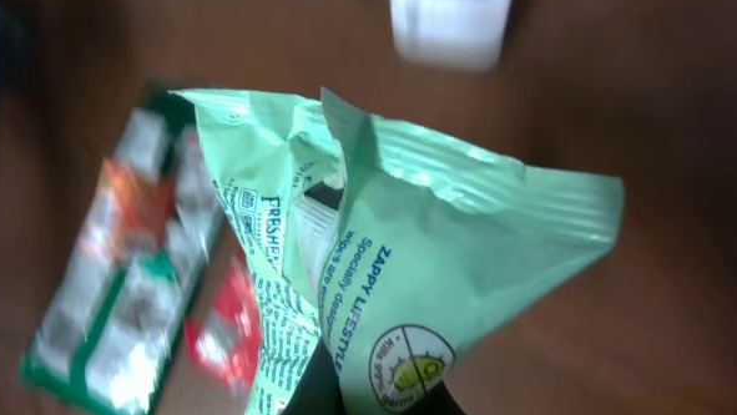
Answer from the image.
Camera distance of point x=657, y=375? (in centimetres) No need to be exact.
27 cm
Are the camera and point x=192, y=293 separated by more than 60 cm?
No
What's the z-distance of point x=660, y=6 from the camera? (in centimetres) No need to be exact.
32 cm
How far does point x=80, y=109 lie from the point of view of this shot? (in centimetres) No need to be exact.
41 cm
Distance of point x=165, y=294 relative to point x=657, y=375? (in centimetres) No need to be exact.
37 cm
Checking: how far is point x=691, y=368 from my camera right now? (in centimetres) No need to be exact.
27 cm
